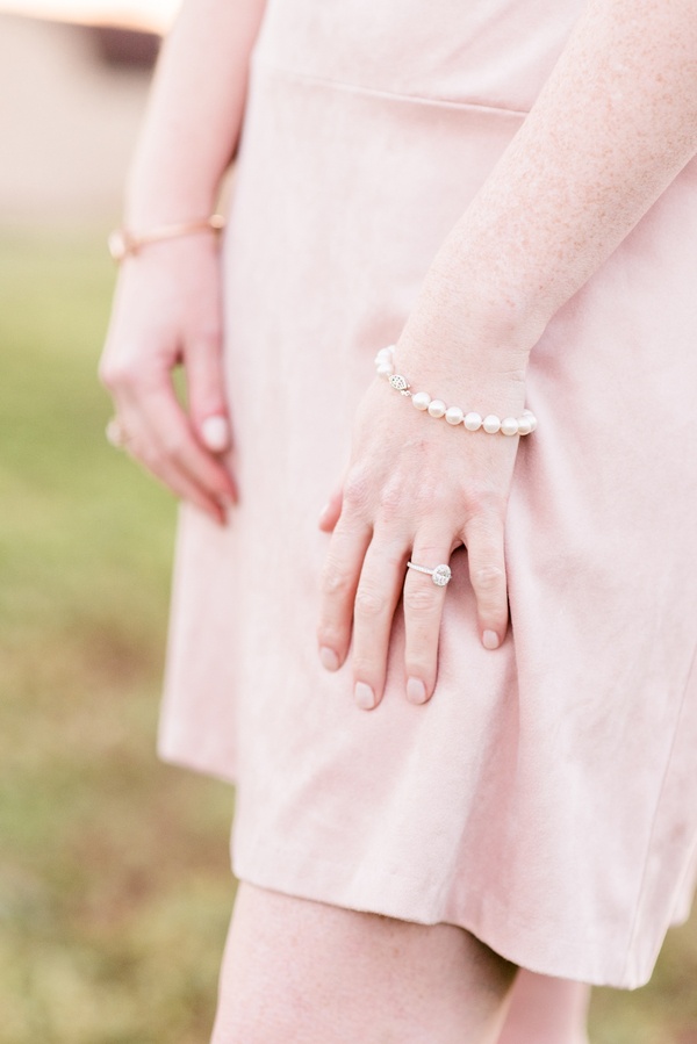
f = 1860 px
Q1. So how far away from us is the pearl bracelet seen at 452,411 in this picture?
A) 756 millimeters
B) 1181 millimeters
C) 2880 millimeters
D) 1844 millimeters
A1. A

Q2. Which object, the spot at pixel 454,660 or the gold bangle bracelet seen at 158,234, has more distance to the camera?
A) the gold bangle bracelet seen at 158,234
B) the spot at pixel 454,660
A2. A

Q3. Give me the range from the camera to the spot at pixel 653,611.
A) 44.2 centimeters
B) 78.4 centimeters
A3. B

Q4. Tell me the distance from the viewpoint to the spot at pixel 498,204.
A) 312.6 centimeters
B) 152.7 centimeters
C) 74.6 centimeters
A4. C

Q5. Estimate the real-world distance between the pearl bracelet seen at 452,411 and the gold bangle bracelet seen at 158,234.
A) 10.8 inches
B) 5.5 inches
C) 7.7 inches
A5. A

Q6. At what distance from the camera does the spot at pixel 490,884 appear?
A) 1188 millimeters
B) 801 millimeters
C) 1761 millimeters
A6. B

